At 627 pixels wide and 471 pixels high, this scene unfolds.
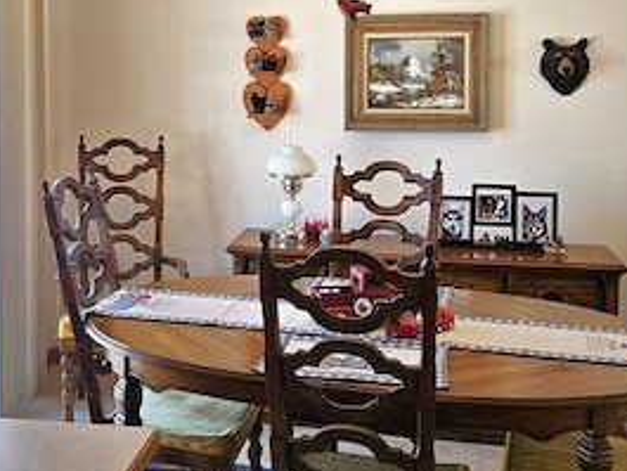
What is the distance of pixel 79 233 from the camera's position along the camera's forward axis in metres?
3.14

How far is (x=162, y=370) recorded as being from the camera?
8.09 ft

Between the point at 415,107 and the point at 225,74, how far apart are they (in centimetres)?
88

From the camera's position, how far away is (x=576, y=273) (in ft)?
12.3

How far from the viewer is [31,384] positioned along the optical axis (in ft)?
13.8

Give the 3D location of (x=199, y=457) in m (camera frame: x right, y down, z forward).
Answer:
(-0.32, 0.60, 2.67)

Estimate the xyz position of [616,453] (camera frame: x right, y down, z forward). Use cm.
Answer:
(77, 55, 263)

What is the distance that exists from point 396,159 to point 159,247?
1.13 metres

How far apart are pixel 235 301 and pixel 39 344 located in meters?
1.72

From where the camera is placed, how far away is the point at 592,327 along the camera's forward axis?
2.80 metres

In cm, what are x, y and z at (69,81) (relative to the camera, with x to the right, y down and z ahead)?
(-118, -74, 442)

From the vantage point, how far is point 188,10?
4.27m

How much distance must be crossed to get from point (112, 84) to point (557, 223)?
211 cm

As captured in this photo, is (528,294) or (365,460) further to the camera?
(528,294)

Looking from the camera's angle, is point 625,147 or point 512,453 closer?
point 512,453

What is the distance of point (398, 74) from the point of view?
163 inches

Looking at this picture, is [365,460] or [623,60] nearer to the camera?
[365,460]

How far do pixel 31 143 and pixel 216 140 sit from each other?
85 cm

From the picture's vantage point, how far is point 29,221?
4.13 metres

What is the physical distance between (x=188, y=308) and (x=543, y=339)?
3.35ft

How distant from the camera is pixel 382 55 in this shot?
13.6ft
